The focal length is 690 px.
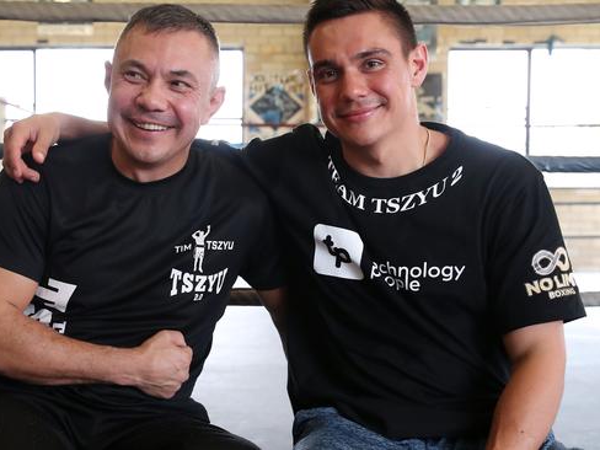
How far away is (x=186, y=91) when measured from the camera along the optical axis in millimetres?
1133

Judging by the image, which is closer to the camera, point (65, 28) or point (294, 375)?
point (294, 375)

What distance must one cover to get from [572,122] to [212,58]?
763 cm

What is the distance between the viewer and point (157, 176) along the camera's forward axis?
1.17 meters

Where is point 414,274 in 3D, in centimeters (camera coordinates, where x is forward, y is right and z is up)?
(110, 18, -8)

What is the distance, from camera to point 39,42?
318 inches

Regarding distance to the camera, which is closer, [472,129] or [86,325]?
[86,325]

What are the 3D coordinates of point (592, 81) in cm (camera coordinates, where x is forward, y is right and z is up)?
(800, 336, 165)

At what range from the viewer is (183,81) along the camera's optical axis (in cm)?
113

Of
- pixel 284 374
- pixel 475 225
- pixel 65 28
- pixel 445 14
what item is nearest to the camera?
pixel 475 225

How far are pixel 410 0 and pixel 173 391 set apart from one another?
248 inches

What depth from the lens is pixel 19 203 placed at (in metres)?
1.09

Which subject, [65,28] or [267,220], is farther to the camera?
[65,28]

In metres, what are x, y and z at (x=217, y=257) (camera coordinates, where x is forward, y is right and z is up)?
(1.18, -0.14, -0.06)

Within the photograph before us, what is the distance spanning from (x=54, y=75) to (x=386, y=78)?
310 inches

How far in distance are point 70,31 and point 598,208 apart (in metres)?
6.34

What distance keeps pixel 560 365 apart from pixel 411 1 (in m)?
6.23

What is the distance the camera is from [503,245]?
3.54 ft

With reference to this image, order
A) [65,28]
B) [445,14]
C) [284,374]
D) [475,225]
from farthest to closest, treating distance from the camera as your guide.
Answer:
[65,28]
[284,374]
[445,14]
[475,225]

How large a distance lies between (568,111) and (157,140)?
7.74m

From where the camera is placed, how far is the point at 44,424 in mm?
1014

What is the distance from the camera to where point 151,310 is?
1147 millimetres

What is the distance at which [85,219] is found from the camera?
1.12 meters
